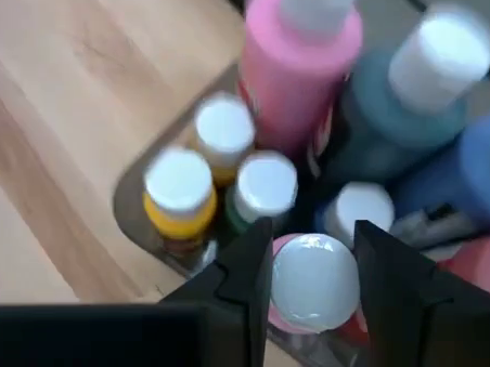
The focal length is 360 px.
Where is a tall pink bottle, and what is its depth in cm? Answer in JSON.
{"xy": [304, 24], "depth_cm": 13.0}
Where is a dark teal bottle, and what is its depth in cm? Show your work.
Position in the image: (397, 117)
Opposite edges: (353, 71), (458, 132)
Apparent size = sqrt((458 - 353)^2 + (132 - 71)^2) = 121 px
True size: about 4.7 cm
Depth = focal length * true size / apparent size = 360 * 4.7 / 121 = 14.0 cm
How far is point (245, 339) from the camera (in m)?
0.06
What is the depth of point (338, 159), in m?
0.17
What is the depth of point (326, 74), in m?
0.14
